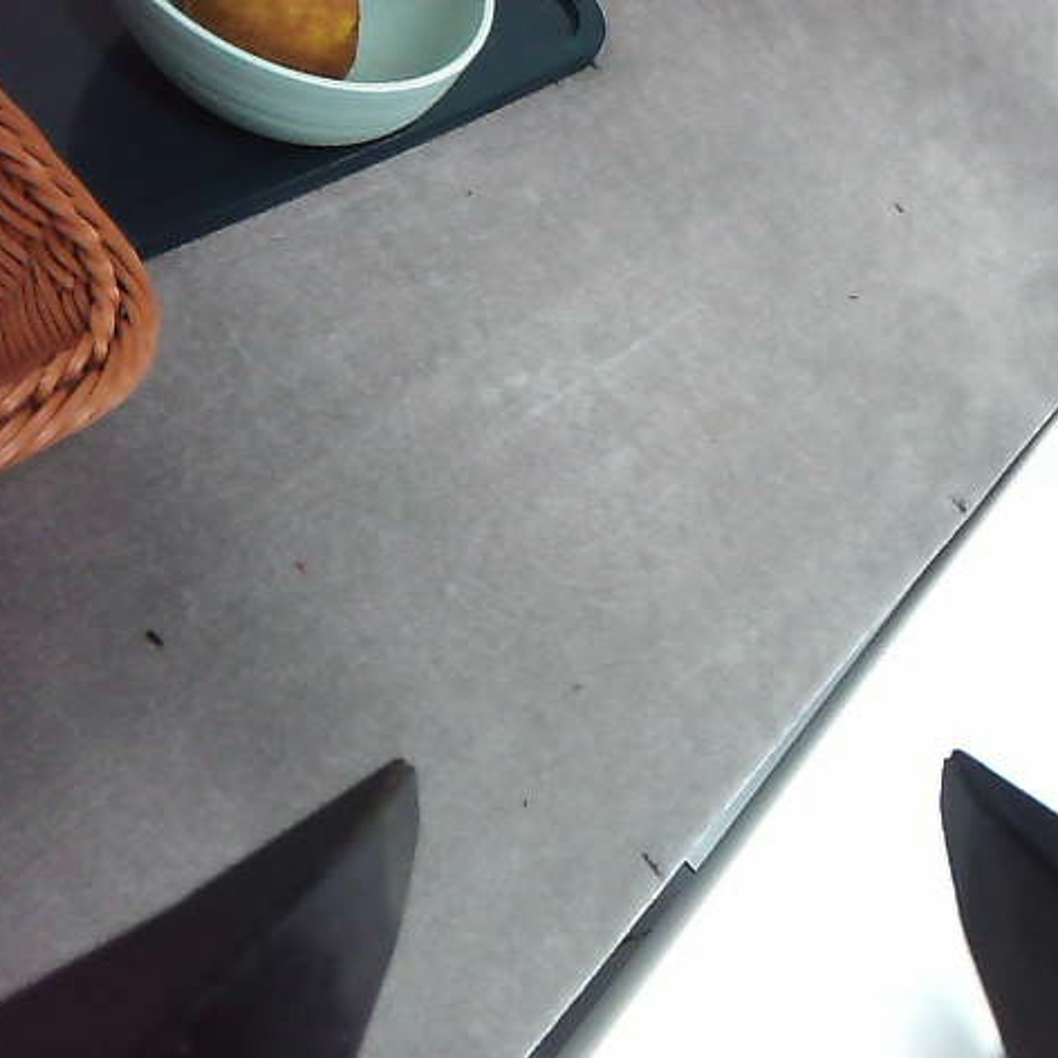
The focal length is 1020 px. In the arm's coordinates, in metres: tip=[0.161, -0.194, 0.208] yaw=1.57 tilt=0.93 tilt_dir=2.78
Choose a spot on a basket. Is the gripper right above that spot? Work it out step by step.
Basket: pixel (50, 292)
Going straight down, the gripper lands at: (386, 954)
Offset right in the picture ~ -0.109 m
Offset up in the picture ~ 0.136 m
Picture right, in the arm's axes = (cos(yaw), sin(yaw)) = (cos(1.57), sin(1.57)) = (0.001, 1.000)
Picture up, in the arm's axes = (-sin(yaw), cos(yaw)) = (-1.000, 0.001)
Move = offset right * picture right + offset up * picture up = -0.109 * (0.001, 1.000) + 0.136 * (-1.000, 0.001) = (-0.136, -0.109) m
Target = tip + move = (0.161, -0.194) + (-0.136, -0.109) = (0.025, -0.303) m
Distance to move = sqrt((-0.136)**2 + (-0.109)**2) = 0.174 m
Lined up (within 0.02 m)? 0.174 >= 0.02, so no
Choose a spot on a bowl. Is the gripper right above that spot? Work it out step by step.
Bowl: pixel (420, 45)
Going straight down, the gripper lands at: (386, 954)
Offset right in the picture ~ -0.036 m, ignoring height (the point only appears right of the landing spot because of the viewpoint)
Offset up in the picture ~ 0.290 m
Picture right, in the arm's axes = (cos(yaw), sin(yaw)) = (cos(1.57), sin(1.57)) = (0.001, 1.000)
Picture up, in the arm's axes = (-sin(yaw), cos(yaw)) = (-1.000, 0.001)
Move = offset right * picture right + offset up * picture up = -0.036 * (0.001, 1.000) + 0.290 * (-1.000, 0.001) = (-0.290, -0.036) m
Target = tip + move = (0.161, -0.194) + (-0.290, -0.036) = (-0.129, -0.230) m
Distance to move = sqrt((-0.290)**2 + (-0.036)**2) = 0.292 m
Lined up (within 0.02 m)? 0.292 >= 0.02, so no
